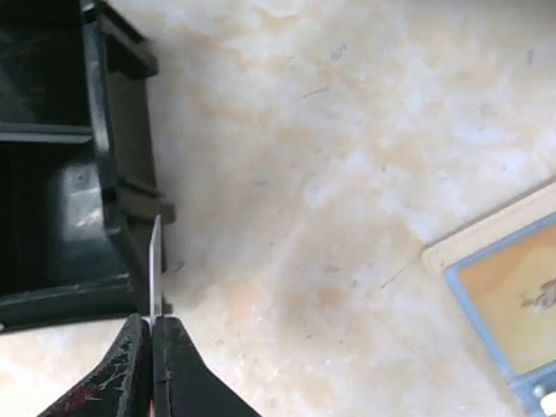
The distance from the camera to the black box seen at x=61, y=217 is 357 mm.
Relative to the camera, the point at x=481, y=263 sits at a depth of 310 mm.
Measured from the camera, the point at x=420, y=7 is 337 mm away.
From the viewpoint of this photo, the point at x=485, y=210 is 317 mm away.
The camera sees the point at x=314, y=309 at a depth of 326 mm.
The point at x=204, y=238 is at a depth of 343 mm.
